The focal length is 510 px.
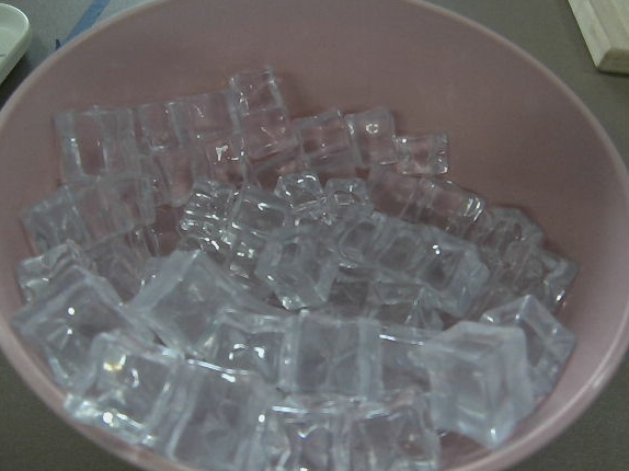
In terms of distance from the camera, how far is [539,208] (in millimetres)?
205

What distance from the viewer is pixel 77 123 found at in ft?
0.59

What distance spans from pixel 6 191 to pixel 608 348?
18.1 cm

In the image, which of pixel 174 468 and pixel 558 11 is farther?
pixel 558 11

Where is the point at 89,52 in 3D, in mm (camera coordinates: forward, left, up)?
(185, 82, 67)

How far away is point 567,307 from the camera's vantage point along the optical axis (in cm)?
17.2

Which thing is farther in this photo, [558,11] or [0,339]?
[558,11]

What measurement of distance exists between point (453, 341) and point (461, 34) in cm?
13.3

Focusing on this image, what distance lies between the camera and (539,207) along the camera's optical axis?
0.21m

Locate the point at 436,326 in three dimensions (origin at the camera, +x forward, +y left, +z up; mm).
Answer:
(179, -43, -32)

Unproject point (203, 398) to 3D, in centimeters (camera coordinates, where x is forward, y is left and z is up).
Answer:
(11.8, 2.6, -3.8)

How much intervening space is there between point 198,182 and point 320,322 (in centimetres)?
9.1

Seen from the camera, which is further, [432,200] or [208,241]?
[432,200]

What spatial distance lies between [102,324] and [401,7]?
0.17 meters

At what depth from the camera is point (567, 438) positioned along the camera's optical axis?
0.21 meters

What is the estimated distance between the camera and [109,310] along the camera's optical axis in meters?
0.13

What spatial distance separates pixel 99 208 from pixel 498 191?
6.27 inches

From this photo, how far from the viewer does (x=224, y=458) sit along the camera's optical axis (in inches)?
4.52

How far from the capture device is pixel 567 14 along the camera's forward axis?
40.6cm

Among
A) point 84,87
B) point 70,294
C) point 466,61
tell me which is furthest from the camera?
point 466,61

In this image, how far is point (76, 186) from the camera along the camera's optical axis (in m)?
0.17

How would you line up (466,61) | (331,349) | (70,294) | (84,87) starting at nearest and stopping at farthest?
1. (70,294)
2. (331,349)
3. (84,87)
4. (466,61)

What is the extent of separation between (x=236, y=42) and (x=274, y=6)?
0.87 inches
